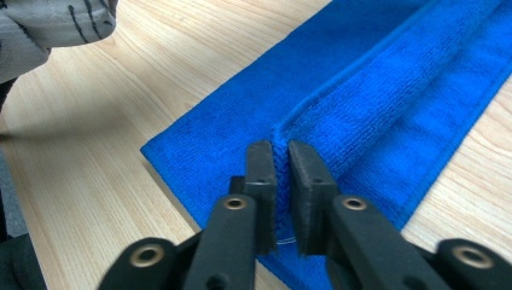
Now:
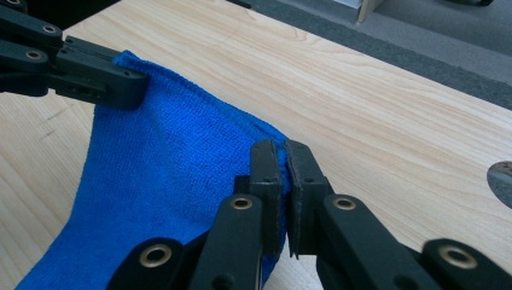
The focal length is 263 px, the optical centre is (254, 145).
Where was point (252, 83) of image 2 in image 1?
out of view
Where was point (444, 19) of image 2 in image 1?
out of view
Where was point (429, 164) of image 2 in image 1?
out of view
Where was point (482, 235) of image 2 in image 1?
out of view
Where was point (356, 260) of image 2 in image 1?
on the gripper
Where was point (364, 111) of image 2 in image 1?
out of view
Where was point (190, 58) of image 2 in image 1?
out of view
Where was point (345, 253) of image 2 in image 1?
on the gripper
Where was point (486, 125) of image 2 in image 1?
out of view
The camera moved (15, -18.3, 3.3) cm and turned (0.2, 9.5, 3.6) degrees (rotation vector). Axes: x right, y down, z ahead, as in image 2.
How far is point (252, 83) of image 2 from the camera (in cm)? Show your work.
Same point in image 1: out of view, so can't triangulate
Depth by eye ≈ 29.5 cm
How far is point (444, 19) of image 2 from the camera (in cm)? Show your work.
Same point in image 1: out of view, so can't triangulate
Depth by eye ≈ 128.6 cm
